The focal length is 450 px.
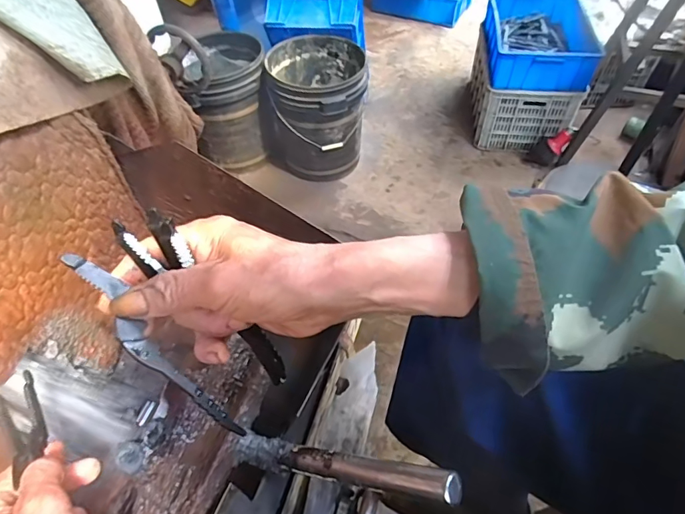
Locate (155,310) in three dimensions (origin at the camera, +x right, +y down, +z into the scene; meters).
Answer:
(-0.111, 0.032, 0.266)

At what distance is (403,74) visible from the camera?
2.37 m

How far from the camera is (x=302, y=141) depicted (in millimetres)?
1689

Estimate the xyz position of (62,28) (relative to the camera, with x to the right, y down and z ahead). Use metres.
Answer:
(-0.249, -0.203, 0.399)

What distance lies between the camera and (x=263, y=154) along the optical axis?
1.87m

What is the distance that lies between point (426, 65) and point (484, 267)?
8.177 feet

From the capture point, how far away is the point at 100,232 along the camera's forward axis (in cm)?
48.8

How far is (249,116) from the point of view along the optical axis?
5.665ft

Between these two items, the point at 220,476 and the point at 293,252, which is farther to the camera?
the point at 220,476

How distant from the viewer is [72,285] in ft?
1.53

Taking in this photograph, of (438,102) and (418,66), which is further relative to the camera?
(418,66)

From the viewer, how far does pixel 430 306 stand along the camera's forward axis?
28.2cm

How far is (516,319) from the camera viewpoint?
25.0 cm

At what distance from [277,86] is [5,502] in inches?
57.58

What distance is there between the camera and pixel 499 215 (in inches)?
10.54

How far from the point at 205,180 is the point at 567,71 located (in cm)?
164.2

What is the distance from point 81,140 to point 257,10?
191.8 cm

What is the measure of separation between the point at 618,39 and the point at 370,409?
186.4 cm

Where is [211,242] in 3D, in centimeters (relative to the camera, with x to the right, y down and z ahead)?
(-7.9, -0.9, 27.1)

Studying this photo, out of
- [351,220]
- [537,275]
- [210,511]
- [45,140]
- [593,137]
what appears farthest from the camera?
[593,137]

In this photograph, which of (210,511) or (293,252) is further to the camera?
(210,511)

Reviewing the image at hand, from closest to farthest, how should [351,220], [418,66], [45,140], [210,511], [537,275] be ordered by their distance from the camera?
[537,275]
[210,511]
[45,140]
[351,220]
[418,66]

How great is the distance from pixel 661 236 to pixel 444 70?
2451 millimetres
